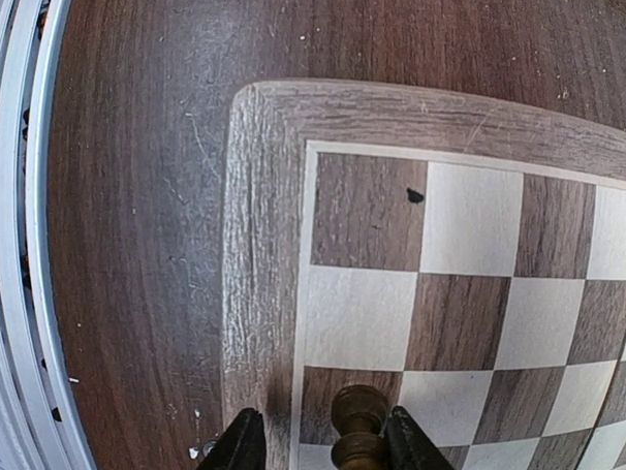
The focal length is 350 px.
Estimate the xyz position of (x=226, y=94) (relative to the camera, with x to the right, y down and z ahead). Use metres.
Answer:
(-0.031, -0.050, 0.116)

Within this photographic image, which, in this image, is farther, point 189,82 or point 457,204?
point 189,82

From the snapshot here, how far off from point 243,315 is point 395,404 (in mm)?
54

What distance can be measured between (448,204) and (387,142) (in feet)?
0.08

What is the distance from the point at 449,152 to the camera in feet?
0.29

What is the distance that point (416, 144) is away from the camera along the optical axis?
0.09 m

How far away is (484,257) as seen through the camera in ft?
0.30

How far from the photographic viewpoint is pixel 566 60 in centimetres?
10.5

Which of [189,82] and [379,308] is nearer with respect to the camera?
[379,308]

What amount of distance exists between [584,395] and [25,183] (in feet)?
0.83

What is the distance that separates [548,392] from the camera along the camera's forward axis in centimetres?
9.4

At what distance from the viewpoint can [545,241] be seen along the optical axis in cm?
8.9

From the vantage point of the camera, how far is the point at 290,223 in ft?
0.31

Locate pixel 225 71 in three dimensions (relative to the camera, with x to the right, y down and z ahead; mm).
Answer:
(-32, -59, 115)

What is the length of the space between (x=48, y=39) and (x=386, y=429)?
213 millimetres

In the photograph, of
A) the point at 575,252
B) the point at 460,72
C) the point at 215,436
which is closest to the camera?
the point at 575,252

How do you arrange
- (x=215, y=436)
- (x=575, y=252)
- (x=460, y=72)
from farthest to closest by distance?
(x=215, y=436)
(x=460, y=72)
(x=575, y=252)

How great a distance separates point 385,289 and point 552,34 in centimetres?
12.5

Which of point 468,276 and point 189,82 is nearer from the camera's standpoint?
point 468,276

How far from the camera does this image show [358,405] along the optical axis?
0.303 ft

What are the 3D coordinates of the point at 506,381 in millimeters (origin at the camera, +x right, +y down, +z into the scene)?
(62, 47, 95)

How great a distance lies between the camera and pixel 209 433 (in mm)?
131

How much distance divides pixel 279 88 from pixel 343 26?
0.04 meters
